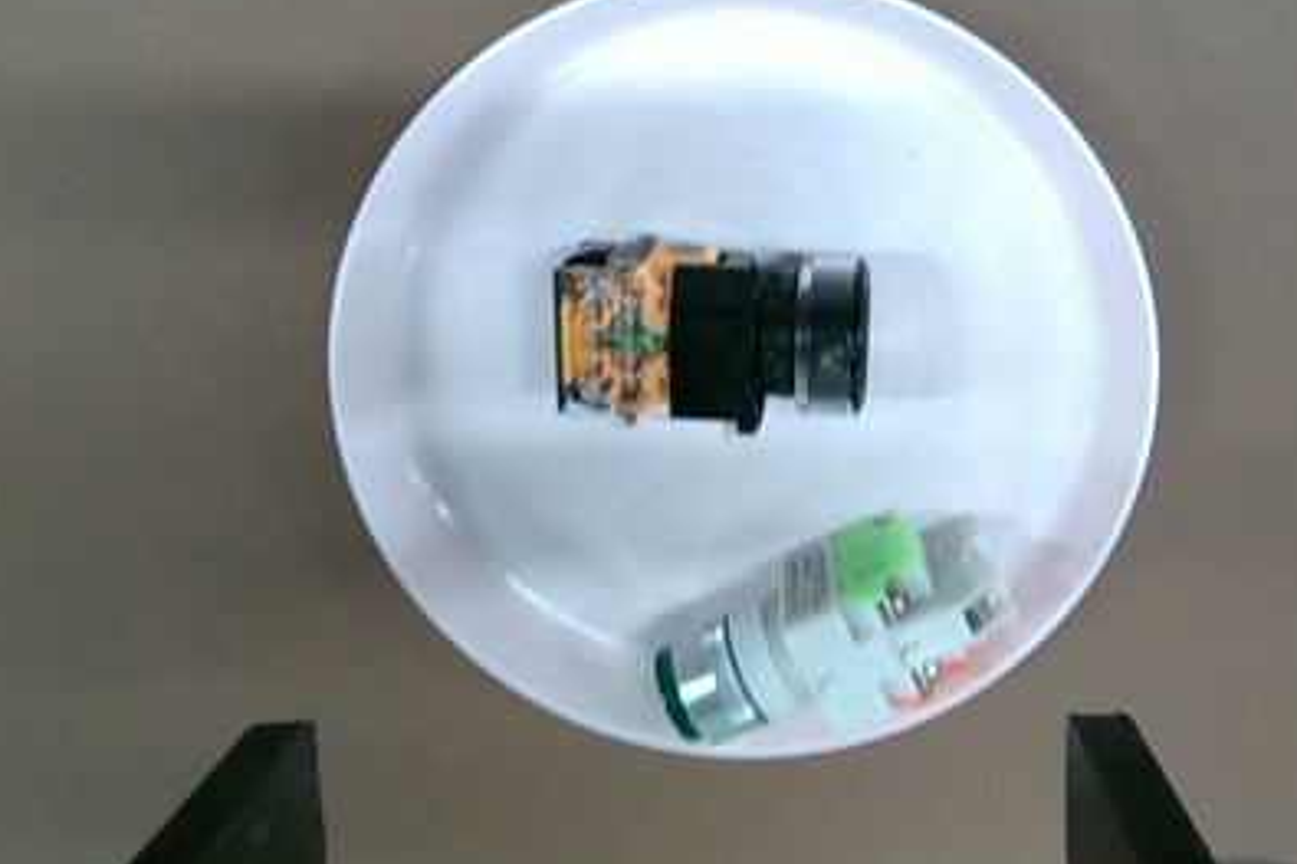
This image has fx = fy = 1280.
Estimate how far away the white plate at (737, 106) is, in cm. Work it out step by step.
True span: about 18.3 cm
Edges: (334, 328), (1152, 397)
Span in the image = sqrt((1152 - 334)^2 + (397 - 328)^2) = 821 px
Distance = focal length * true span / span in the image = 1280 * 18.3 / 821 = 28.5 cm
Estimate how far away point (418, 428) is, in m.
0.30
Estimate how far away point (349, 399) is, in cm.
28.9
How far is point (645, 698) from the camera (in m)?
0.31
